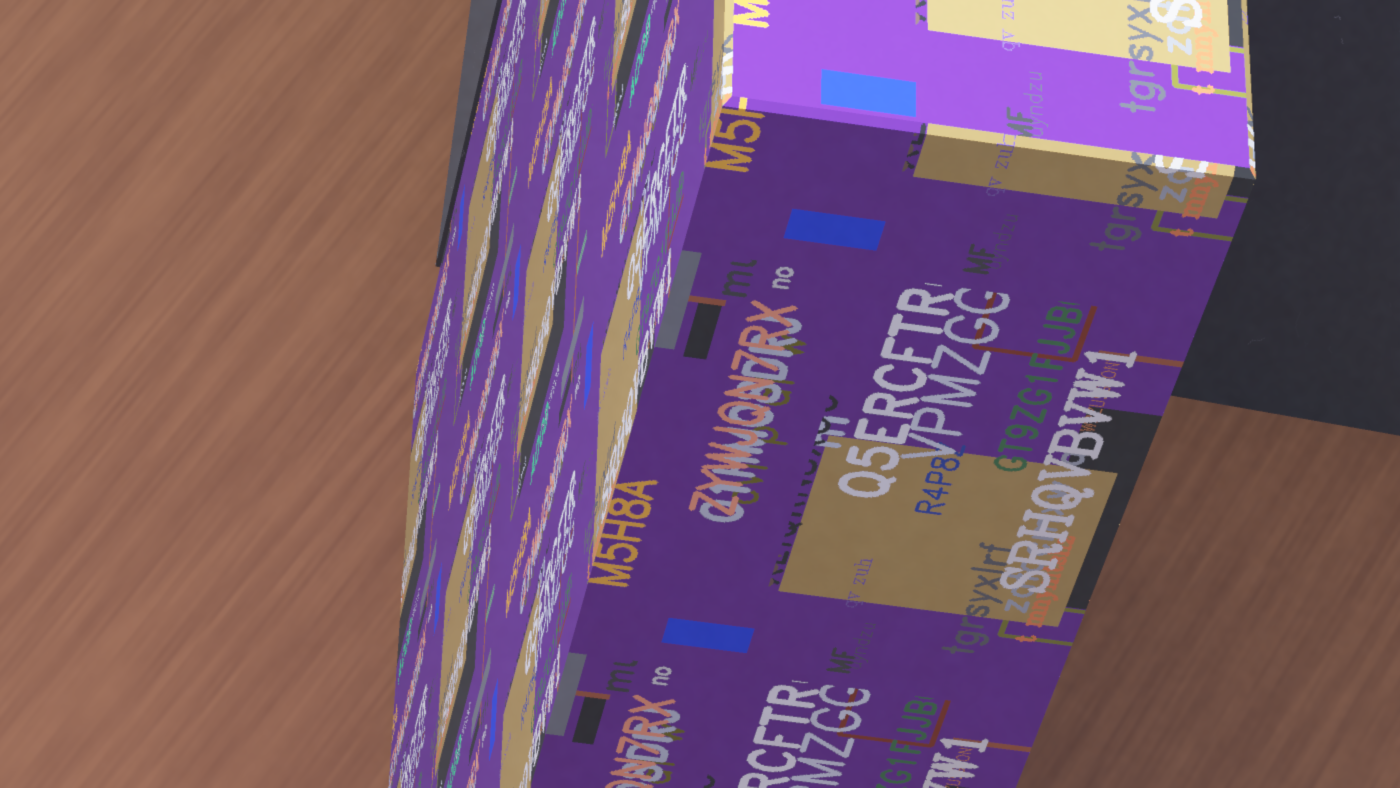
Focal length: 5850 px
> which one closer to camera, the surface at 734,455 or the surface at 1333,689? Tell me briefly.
Pretty sure it's the surface at 734,455.
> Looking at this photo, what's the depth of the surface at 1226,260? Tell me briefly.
Looks like 93.5 centimeters.
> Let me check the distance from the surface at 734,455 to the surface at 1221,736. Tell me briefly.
I get 29.5 centimeters.
